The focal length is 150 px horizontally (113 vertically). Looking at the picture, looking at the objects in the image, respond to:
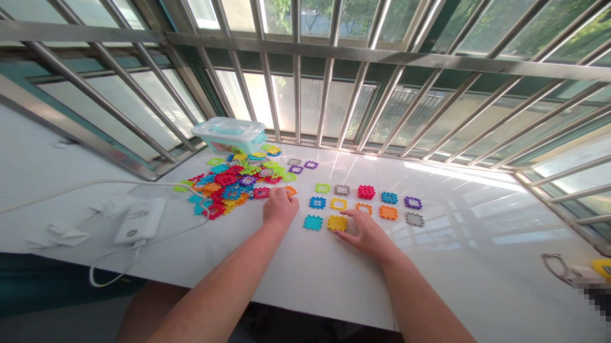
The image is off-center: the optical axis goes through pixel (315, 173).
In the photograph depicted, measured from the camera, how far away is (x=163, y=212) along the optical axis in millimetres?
428

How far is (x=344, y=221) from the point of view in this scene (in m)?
0.429

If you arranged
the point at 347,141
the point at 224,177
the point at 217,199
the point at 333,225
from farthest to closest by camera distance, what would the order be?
1. the point at 347,141
2. the point at 224,177
3. the point at 217,199
4. the point at 333,225

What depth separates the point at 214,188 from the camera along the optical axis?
48.4cm

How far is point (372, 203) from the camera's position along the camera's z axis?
49.3 cm

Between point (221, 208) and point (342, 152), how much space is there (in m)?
0.563

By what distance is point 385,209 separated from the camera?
0.475m

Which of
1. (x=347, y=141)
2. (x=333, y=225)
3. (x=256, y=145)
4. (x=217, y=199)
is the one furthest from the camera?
(x=347, y=141)

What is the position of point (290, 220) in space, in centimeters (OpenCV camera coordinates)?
(-6.7, 16.9, 40.3)

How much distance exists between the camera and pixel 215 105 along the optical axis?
67.4 centimetres

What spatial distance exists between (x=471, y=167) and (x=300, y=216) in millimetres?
844

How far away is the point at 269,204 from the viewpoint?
1.349 ft

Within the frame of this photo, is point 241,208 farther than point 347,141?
No

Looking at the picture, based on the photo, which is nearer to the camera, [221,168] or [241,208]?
[241,208]

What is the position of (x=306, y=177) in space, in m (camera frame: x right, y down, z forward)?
(-0.055, 0.026, 0.937)

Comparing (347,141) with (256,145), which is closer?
(256,145)

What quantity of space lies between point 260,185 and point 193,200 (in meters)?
0.209

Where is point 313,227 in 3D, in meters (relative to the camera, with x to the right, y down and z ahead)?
(-0.004, 0.202, 0.418)

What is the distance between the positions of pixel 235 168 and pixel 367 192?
1.602 feet

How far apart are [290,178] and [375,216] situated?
0.334 meters

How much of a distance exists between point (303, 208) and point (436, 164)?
2.280 ft

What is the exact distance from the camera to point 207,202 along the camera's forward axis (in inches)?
18.36

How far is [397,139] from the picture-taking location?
3743 millimetres
